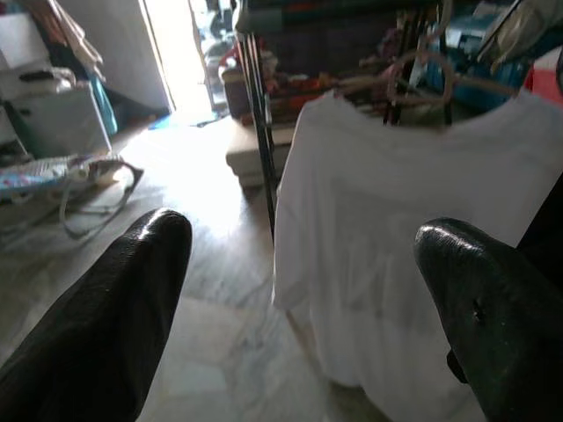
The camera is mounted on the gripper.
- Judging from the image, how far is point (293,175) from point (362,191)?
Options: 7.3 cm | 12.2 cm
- 12.2 cm
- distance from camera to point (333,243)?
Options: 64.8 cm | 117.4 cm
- 64.8 cm
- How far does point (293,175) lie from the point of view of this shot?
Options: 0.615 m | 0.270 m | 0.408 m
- 0.615 m
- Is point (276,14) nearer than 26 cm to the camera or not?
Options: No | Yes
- No
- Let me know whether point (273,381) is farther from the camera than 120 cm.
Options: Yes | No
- No
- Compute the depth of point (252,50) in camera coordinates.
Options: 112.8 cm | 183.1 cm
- 112.8 cm
